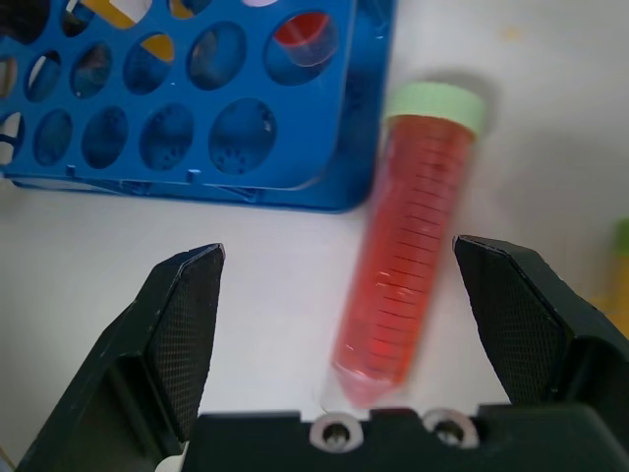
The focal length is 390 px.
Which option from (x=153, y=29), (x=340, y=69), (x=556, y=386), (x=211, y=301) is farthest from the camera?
(x=153, y=29)

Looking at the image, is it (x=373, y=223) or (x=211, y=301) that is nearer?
(x=211, y=301)

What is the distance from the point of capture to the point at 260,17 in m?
0.141

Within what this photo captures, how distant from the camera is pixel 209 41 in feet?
0.505

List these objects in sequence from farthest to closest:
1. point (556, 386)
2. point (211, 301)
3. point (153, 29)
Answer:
1. point (153, 29)
2. point (211, 301)
3. point (556, 386)

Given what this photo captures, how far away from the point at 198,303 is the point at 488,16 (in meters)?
0.158

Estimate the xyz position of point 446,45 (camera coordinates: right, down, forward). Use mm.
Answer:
(56, -79, 162)

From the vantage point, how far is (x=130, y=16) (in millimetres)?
164

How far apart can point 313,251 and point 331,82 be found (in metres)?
0.077

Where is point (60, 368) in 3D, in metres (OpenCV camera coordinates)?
(-0.152, 0.080, 0.233)

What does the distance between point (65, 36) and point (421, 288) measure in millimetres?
199

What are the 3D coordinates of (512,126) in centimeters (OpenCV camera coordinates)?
(7.7, -4.2, 15.0)

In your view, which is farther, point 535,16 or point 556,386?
point 535,16

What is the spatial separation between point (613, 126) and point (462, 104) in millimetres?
56

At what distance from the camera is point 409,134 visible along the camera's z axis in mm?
138

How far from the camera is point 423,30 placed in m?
0.166

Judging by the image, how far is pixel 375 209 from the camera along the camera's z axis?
0.146 meters

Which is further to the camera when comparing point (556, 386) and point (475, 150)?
point (475, 150)

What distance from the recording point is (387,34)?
16.5 centimetres

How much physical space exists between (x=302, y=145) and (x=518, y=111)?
87 millimetres

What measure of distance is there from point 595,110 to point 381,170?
7.9 centimetres

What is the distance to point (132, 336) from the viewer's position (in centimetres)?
6.4

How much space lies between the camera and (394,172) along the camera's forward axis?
0.141 m
